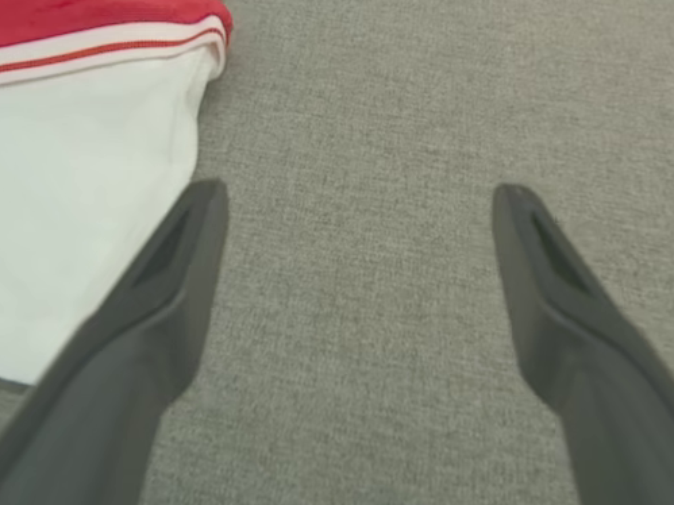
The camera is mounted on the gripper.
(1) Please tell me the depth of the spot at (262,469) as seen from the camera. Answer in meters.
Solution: ~0.164 meters
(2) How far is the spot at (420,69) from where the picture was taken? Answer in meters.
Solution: ~0.251 meters
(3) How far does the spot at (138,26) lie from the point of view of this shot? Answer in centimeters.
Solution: ~22.1 centimeters
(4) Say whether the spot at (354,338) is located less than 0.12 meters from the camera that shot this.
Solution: No
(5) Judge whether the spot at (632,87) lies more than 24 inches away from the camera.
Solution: No
